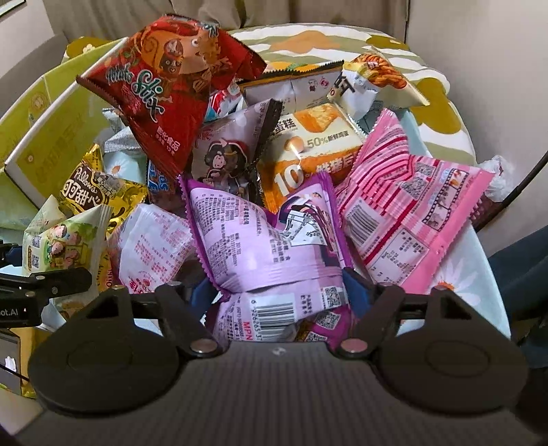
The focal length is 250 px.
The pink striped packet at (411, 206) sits 6 inches from the camera.
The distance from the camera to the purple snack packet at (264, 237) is 5 inches.
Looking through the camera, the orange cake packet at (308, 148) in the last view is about 8 inches away.
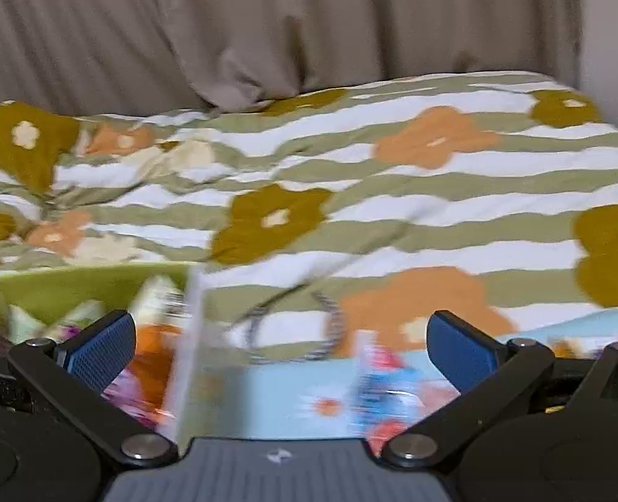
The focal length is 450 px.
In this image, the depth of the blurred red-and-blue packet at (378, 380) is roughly 12 inches.
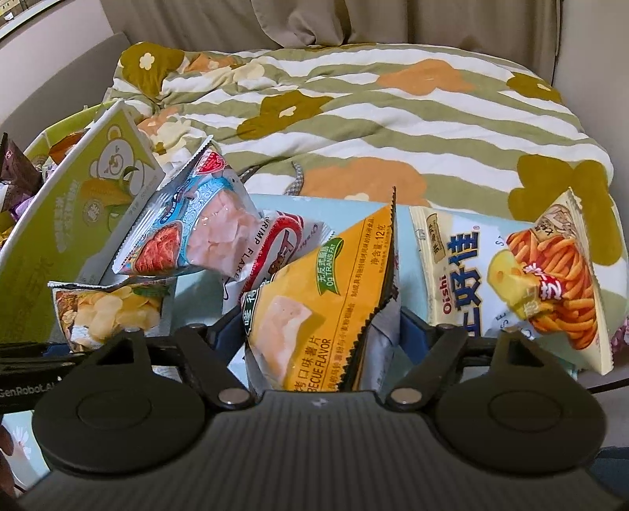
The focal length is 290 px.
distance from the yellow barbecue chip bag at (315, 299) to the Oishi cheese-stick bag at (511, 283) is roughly 3 inches
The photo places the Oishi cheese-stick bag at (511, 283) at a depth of 4 inches.
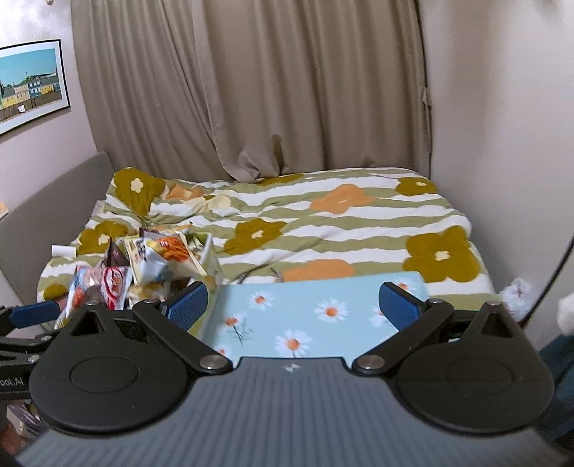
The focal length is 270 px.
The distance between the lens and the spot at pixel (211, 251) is 20 inches.
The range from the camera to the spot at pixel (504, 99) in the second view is 40 inches.
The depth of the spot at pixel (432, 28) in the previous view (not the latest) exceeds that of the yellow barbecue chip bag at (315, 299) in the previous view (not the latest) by 31 inches.
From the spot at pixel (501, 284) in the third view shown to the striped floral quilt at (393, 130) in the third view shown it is 22 inches.
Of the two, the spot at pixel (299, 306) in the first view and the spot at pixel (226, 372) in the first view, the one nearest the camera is the spot at pixel (226, 372) in the first view.
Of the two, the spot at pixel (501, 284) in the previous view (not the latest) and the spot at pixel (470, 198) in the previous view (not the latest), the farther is the spot at pixel (470, 198) in the previous view (not the latest).
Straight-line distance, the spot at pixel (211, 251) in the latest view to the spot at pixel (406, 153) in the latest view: 53 inches.
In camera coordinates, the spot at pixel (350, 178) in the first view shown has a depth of 7 inches.
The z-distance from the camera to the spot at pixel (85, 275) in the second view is 15 inches.
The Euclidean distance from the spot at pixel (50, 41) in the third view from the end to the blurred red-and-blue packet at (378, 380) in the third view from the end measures 58 inches.
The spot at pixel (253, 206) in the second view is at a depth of 36 inches.
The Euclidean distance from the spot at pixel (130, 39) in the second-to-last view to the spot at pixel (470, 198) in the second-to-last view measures 71 inches.
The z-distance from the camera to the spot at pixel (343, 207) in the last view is 43 inches.
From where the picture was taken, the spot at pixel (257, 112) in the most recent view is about 53 inches away.
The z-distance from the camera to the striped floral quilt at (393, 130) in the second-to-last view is 23 inches.
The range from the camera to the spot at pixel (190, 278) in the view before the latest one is 9 inches.
